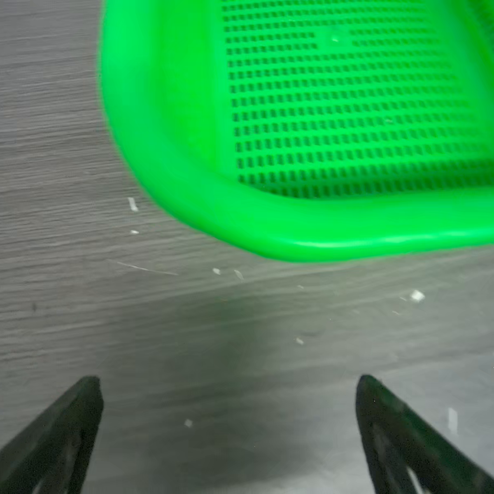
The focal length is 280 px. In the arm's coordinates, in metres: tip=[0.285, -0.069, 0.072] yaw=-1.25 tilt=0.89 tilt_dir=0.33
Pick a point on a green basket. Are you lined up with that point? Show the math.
Green basket: at (328, 129)
Where the gripper would land if it went straight down: (223, 386)
Gap right in the image ≈ 0.071 m
Gap up in the image ≈ 0.144 m
Image right, in the arm's axes = (cos(yaw), sin(yaw)) = (cos(-1.25), sin(-1.25)) = (0.315, -0.949)
Image up, in the arm's axes = (-sin(yaw), cos(yaw)) = (0.949, 0.315)
Move = gap right × image right + gap up × image up = 0.071 × (0.315, -0.949) + 0.144 × (0.949, 0.315) = (0.159, -0.022) m
Goal = tip + move = (0.285, -0.069) + (0.159, -0.022) = (0.444, -0.091) m
Distance to move = √(0.159² + (-0.022)²) = 0.161 m
Lined up (within 0.02 m)? 0.161 ≥ 0.02, so no
